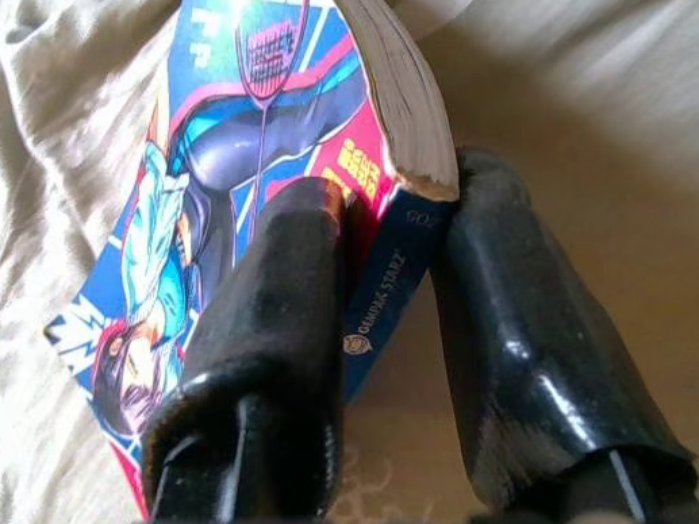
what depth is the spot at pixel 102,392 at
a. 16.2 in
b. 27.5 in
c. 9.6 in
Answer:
c.
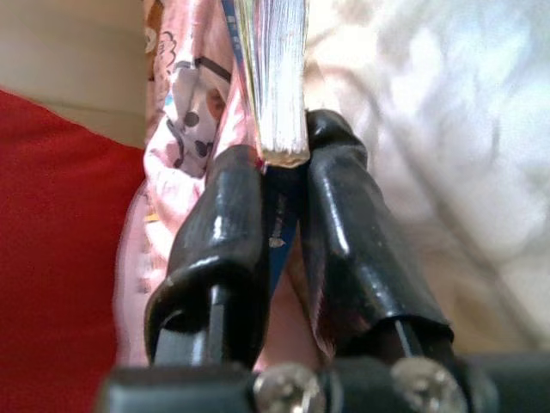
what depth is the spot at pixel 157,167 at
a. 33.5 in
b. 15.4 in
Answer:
b.
